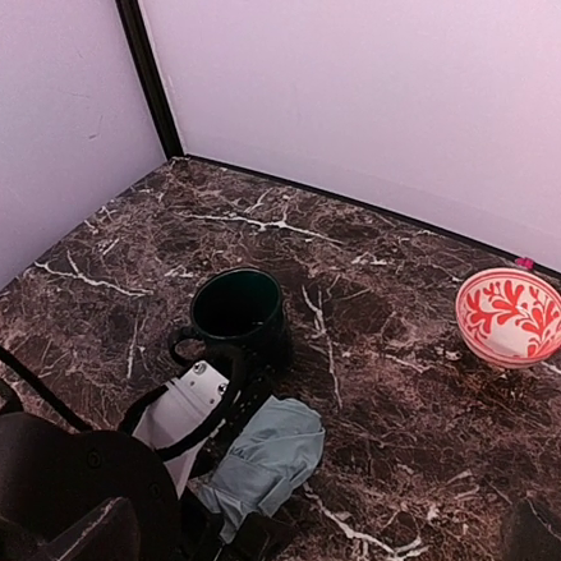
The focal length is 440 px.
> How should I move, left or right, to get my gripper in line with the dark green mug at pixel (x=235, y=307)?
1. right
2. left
2
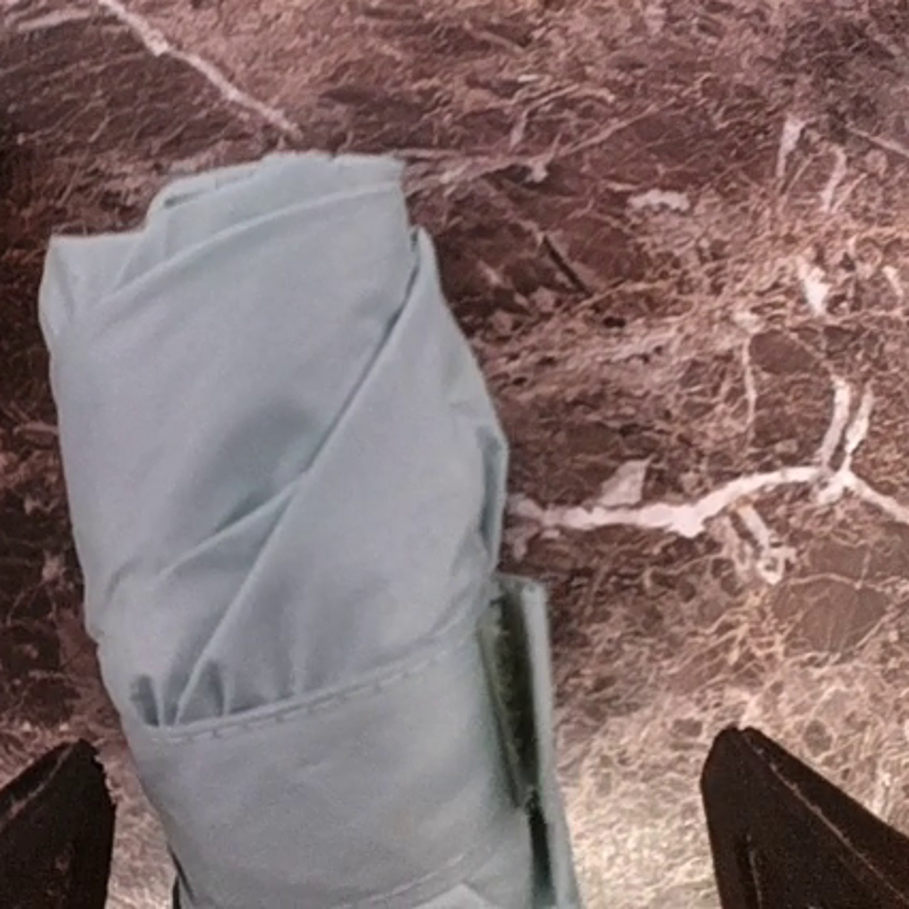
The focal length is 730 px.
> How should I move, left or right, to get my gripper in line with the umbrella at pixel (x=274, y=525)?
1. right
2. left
2
